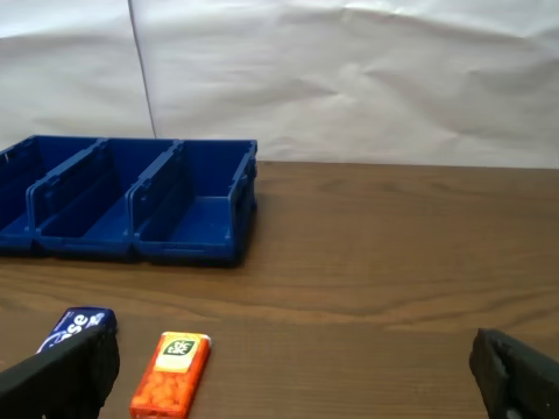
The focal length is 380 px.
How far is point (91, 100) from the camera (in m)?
0.572
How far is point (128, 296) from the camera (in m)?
0.349
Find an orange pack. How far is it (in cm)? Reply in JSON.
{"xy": [171, 373], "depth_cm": 26.0}
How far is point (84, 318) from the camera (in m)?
0.297
